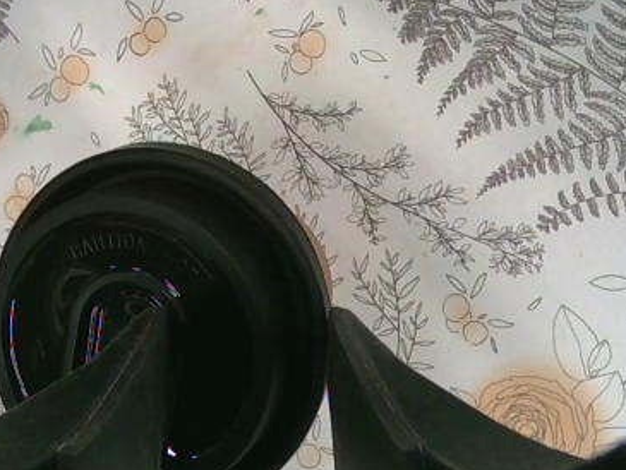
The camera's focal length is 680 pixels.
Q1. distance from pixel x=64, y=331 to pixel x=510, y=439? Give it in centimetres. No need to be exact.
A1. It's about 11 centimetres.

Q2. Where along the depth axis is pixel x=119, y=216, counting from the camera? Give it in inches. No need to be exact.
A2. It's 6 inches away.

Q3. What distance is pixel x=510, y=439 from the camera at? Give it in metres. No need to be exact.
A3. Its depth is about 0.08 metres.

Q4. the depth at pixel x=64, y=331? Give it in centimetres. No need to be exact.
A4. The depth is 15 centimetres.

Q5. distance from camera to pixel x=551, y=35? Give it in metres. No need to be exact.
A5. 0.23 metres from the camera.

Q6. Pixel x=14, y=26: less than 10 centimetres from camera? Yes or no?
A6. no

